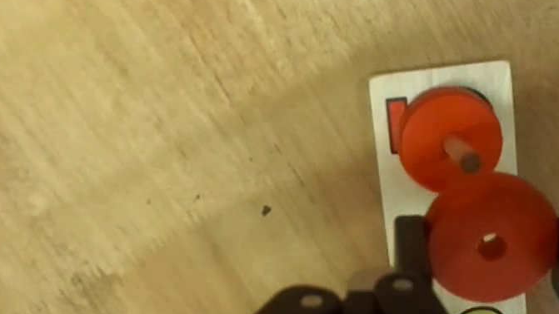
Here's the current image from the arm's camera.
How far does the camera sit from the held disc at (500, 278)? No need to be exact.
0.16 m

How far does the camera sit from the resting disc at (430, 127)? No need to be exact.
0.22 m

How far does the camera sit from the surface at (3, 291)? No need to be exact.
0.28 m

How far does the camera sit from the surface at (191, 62)? No need to be exact.
0.25 m

How far does the camera sit from the surface at (456, 245)? No need to be exact.
0.16 m

How far does the camera sit from the surface at (37, 255)? No need to be exact.
0.27 m

please estimate depth for the surface at (253, 24)
No need to be exact.
0.24 m

Give me the depth of the surface at (110, 134). No need to be exact.
0.26 m

